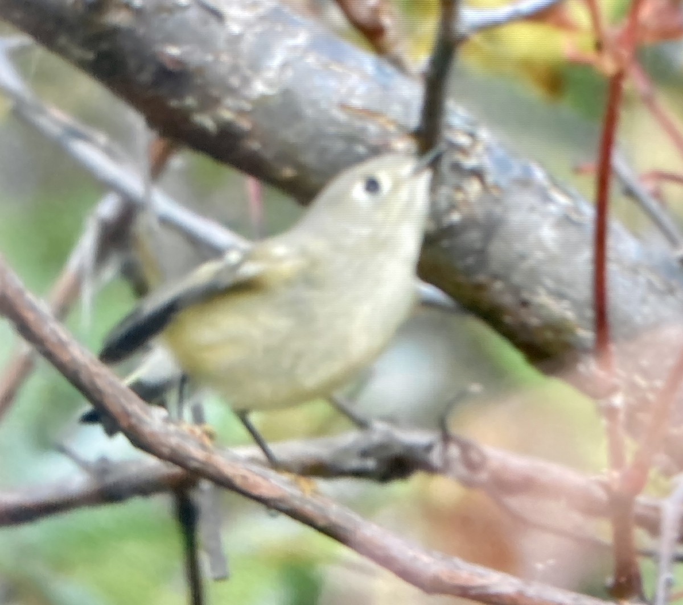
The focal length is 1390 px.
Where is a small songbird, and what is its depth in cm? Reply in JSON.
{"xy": [296, 294], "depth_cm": 30.5}
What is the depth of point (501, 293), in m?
0.361
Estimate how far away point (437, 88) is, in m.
0.288
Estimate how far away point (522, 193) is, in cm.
36.4
